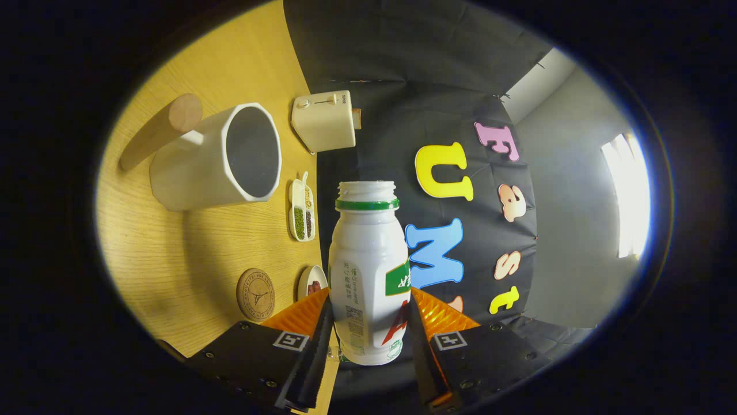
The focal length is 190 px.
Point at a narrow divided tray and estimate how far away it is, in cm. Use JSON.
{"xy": [301, 210], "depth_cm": 47.2}
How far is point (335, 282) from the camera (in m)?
0.104
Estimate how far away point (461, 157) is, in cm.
84.7
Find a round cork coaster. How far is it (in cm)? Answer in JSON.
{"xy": [255, 294], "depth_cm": 22.5}
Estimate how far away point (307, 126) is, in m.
0.435
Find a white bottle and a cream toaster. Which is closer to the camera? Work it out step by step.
White bottle: pixel (368, 271), depth: about 9.4 cm
Cream toaster: pixel (323, 121), depth: about 43.1 cm
Compare the depths: 9.4 < 43.1
Answer: white bottle
